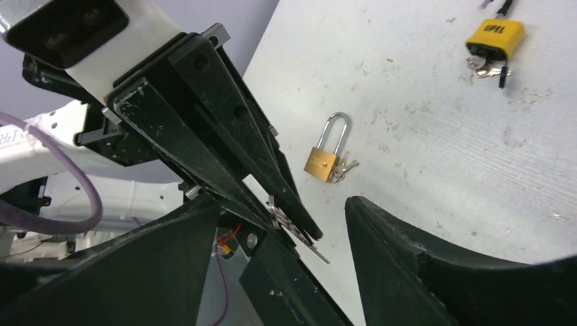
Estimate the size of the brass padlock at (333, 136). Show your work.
True size ≈ 11.5 cm
Edge pixels: (314, 176), (345, 114)
Size in the image = sqrt((345 - 314)^2 + (176 - 114)^2) = 69 px
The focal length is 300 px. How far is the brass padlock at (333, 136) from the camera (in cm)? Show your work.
Depth = focal length * true size / size in the image = 300 * 11.5 / 69 = 50.0 cm
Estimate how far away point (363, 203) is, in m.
0.125
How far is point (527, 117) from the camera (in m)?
0.312
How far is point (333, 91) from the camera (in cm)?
52.4
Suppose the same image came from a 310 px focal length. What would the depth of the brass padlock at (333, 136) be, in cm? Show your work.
Depth = focal length * true size / size in the image = 310 * 11.5 / 69 = 51.7 cm
